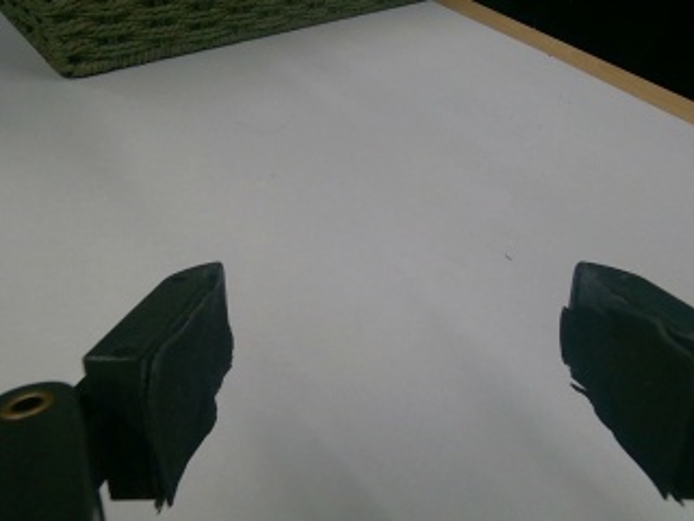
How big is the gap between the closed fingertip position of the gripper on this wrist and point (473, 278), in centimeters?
10.6

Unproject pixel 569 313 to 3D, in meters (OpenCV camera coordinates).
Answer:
(0.044, 0.011, 0.093)

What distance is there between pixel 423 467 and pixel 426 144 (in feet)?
0.61

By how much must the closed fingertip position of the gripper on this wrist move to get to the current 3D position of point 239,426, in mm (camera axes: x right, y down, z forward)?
(-45, 47, 40)

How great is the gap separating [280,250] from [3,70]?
0.22 meters

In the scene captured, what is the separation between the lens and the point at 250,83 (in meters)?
0.30

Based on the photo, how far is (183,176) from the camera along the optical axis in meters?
0.23

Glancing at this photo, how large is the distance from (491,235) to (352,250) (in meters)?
0.07

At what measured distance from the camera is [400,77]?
33.1 cm

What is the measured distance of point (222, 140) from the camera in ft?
0.84

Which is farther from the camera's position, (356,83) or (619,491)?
(356,83)

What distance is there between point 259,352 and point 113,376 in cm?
11.0

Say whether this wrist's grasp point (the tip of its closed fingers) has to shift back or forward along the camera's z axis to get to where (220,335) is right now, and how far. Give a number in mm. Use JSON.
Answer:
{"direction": "back", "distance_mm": 24}

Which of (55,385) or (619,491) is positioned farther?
(619,491)

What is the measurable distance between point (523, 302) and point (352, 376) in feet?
0.28

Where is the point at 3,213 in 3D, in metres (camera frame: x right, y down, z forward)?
(-0.148, -0.020, 0.203)

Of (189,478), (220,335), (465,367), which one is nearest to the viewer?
(220,335)

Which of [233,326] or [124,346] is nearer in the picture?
[124,346]

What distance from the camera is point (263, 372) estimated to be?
0.17 meters

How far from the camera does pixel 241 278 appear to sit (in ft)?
0.64

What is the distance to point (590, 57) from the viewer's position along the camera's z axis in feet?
1.39

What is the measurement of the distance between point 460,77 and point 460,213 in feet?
0.52

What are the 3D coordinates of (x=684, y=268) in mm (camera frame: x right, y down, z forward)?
(167, 4, 229)

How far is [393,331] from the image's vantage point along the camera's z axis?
0.605 ft

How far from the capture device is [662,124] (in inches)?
12.95

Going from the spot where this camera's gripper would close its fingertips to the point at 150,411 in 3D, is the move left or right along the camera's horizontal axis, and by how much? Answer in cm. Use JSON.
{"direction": "left", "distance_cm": 3.7}

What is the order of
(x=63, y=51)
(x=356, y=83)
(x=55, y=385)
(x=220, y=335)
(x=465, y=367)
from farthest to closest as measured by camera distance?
(x=356, y=83), (x=63, y=51), (x=465, y=367), (x=220, y=335), (x=55, y=385)
